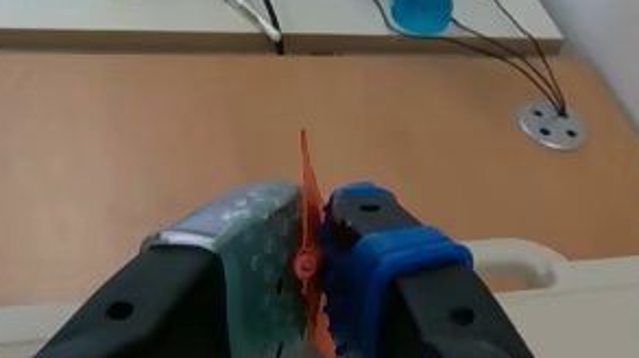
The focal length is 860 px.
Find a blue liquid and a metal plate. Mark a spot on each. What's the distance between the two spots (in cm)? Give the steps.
Blue liquid: pixel (422, 5), depth ≈ 93.7 cm
Metal plate: pixel (552, 129), depth ≈ 88.6 cm
Gap in the image plane ≈ 19.4 cm
Depth gap = 93.7 - 88.6 = 5.1 cm
Total distance = sqrt(gap in the image plane^2 + depth gap^2) = sqrt(19.4^2 + 5.1^2) = 20.1 cm
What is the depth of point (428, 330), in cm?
9.0
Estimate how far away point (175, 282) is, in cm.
9.6
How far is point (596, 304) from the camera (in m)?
0.421
